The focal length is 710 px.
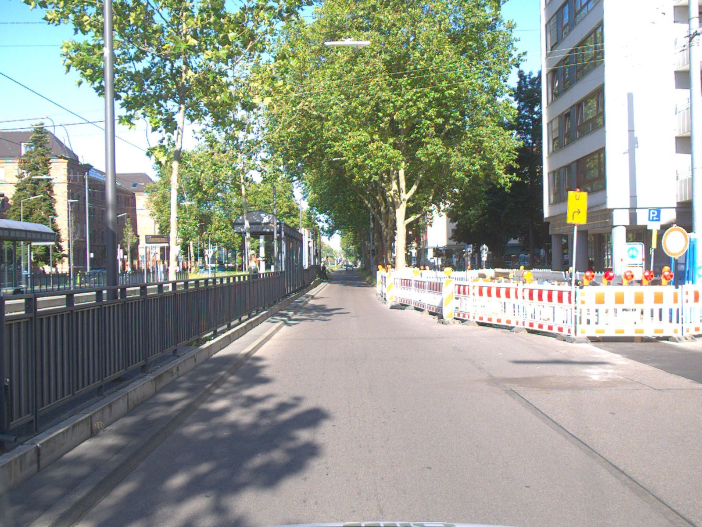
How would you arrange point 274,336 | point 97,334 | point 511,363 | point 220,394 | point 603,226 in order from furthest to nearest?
point 603,226
point 274,336
point 511,363
point 220,394
point 97,334

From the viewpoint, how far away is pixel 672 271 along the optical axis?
770 inches

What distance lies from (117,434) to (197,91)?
6323mm

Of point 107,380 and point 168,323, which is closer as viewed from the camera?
point 107,380

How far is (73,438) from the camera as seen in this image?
5.36 metres

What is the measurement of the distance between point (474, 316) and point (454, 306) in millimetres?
812

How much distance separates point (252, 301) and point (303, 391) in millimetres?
8242

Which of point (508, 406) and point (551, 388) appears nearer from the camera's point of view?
point (508, 406)

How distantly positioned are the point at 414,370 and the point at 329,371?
1248 millimetres

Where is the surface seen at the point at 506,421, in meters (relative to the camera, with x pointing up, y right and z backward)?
(-1.51, 1.57, -7.11)

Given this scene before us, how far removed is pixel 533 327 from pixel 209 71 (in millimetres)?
9846

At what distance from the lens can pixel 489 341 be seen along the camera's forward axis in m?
14.2

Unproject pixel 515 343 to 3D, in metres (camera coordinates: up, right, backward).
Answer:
(-1.48, 3.19, -13.72)

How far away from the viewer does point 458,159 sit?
130 feet

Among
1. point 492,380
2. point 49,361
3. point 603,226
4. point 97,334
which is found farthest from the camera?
point 603,226

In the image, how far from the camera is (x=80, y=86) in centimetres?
1080

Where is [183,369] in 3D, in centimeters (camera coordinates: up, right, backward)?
(-127, -211, -895)

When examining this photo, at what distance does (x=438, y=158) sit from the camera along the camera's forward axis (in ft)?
149

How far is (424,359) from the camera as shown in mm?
11389

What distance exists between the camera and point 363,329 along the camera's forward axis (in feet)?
54.8

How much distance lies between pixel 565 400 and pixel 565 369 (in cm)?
253

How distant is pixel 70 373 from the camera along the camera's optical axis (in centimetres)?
580
